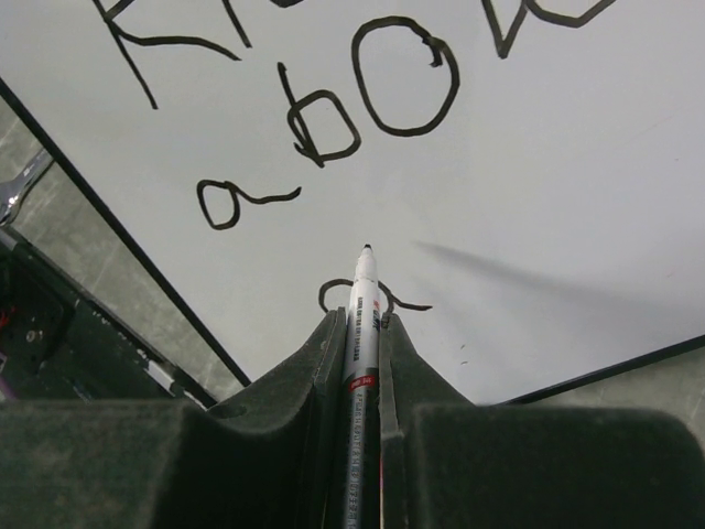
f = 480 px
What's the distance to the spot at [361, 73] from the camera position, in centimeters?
18.3 cm.
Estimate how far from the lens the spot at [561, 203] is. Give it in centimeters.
19.2 cm.
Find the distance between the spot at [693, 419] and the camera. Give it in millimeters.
227 mm.
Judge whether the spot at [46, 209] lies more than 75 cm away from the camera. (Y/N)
N.
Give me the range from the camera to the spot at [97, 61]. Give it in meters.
0.199 m.
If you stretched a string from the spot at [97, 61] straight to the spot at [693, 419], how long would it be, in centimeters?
31.9 cm.
